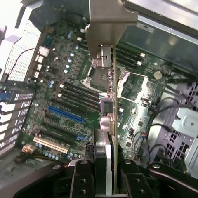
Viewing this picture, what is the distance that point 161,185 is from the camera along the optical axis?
0.09 metres

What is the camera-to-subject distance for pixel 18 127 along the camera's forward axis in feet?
1.21

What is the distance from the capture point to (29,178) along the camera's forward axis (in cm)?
8.5

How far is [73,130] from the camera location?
39.2cm

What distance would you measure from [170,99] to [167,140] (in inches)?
4.01

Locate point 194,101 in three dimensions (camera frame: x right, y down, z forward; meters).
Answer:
(0.215, 0.005, 0.365)

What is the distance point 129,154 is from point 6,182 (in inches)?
10.42

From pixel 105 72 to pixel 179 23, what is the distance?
185mm

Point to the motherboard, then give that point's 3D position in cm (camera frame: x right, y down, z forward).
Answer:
(63, 103), at (-8.5, 1.0, 38.7)

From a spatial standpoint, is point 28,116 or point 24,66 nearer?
point 24,66

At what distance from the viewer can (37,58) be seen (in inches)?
13.94

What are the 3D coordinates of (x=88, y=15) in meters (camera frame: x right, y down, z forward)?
(-0.020, -0.160, 0.309)

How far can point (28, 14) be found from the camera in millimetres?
247

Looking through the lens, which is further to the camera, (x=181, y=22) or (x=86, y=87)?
(x=86, y=87)

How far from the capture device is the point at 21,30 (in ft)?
0.81

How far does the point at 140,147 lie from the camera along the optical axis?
39.7cm

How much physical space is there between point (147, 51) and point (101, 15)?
12.43 inches

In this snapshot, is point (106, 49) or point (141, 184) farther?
point (106, 49)
